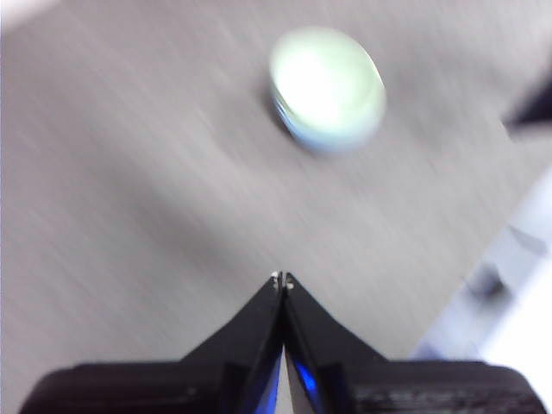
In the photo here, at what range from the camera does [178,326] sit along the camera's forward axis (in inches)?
18.00

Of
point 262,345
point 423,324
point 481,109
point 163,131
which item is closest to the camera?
point 262,345

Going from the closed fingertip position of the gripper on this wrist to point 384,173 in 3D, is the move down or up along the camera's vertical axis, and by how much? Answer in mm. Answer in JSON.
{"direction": "up", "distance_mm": 75}

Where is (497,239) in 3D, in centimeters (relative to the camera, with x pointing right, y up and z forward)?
(28.5, -4.2, 52.3)

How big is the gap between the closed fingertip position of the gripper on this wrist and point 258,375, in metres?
0.048

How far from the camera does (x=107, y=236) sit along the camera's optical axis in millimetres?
500

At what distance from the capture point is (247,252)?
0.499 meters

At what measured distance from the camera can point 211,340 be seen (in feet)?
0.289

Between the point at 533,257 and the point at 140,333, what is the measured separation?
19.76 inches

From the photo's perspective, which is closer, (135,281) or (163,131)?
(135,281)

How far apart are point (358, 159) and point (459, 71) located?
0.823 feet

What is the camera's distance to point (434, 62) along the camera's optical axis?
651 mm

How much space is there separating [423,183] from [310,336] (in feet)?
1.670

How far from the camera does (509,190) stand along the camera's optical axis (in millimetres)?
556

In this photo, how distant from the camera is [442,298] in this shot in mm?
486

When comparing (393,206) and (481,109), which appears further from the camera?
(481,109)

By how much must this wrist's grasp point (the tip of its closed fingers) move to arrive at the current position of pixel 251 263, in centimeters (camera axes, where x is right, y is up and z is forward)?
(-3.9, -4.4, 36.0)

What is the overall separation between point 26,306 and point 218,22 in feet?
1.689

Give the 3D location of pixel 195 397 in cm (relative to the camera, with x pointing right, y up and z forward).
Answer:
(-1.2, -2.5, 5.2)

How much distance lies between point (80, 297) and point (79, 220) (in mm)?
102

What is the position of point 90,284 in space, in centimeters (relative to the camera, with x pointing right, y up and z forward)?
(-23.0, -9.2, 47.4)

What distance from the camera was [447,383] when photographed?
5.4cm

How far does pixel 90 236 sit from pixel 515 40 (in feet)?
2.459

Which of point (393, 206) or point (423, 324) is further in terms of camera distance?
point (393, 206)

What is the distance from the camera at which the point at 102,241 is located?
0.496 m

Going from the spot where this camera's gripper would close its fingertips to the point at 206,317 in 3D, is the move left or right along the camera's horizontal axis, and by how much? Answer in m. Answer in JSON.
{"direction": "left", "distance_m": 0.089}

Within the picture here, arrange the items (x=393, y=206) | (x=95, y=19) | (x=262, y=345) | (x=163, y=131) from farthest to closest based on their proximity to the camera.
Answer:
(x=95, y=19), (x=163, y=131), (x=393, y=206), (x=262, y=345)
